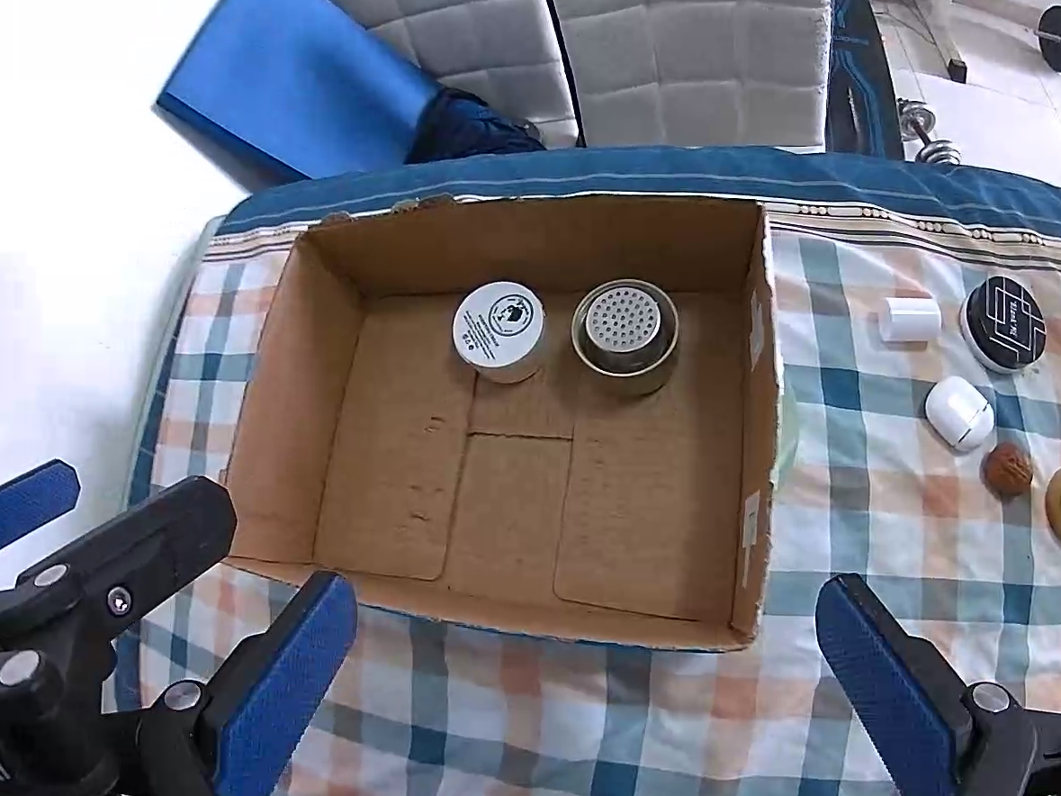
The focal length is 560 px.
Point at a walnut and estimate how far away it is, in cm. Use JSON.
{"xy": [1008, 470], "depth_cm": 31.6}
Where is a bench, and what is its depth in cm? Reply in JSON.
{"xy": [589, 779], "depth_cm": 32.8}
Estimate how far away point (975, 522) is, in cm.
32.6
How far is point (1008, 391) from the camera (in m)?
0.344
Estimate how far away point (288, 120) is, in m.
0.642
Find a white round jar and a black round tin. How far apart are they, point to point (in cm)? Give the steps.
White round jar: at (497, 330), depth ≈ 39.4 cm
Black round tin: at (1005, 324), depth ≈ 33.5 cm
Gap across the image ≈ 38.9 cm
Depth gap = 39.4 - 33.5 = 5.9 cm
Distance = √(gap across the image² + depth gap²) = √(38.9² + 5.9²) = 39.3 cm
